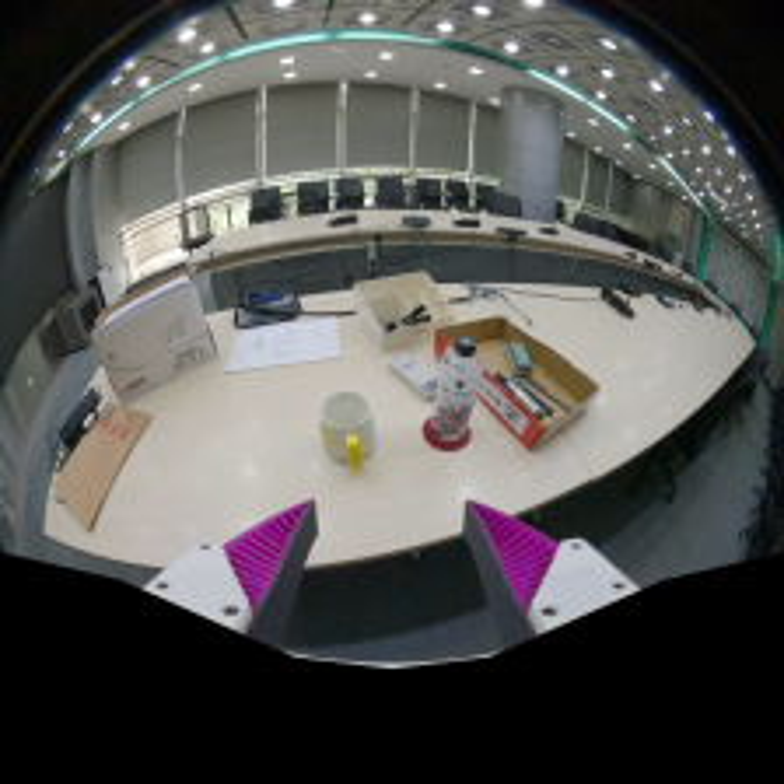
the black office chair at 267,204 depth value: 3680 mm
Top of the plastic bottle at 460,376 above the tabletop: 191 mm
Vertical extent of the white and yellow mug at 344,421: 85 mm
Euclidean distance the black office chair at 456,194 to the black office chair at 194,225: 4999 mm
